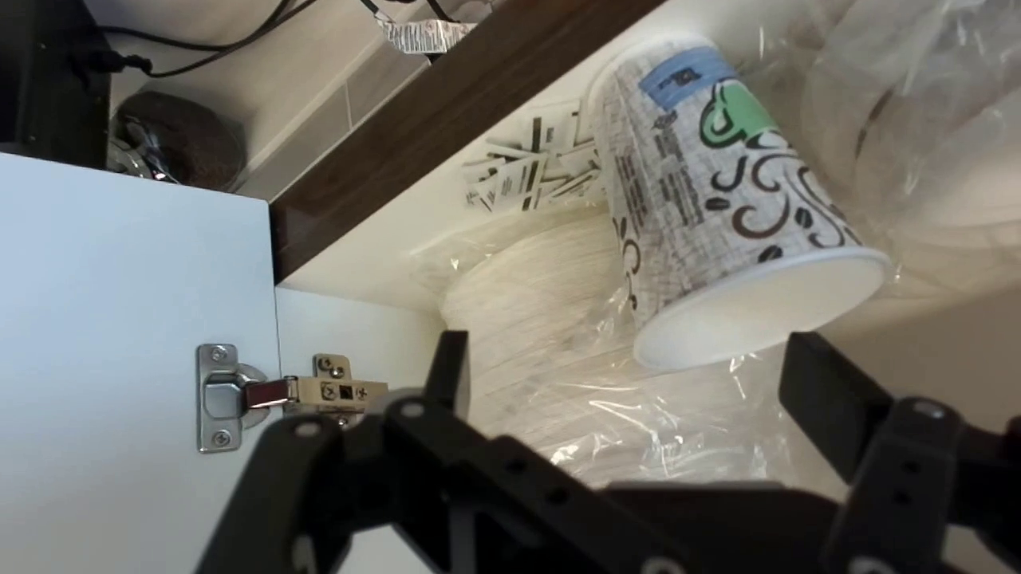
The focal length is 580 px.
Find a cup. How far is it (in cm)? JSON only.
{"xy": [750, 264], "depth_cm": 17.5}
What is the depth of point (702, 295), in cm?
17.9
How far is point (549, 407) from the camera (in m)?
0.306
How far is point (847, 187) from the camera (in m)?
0.273
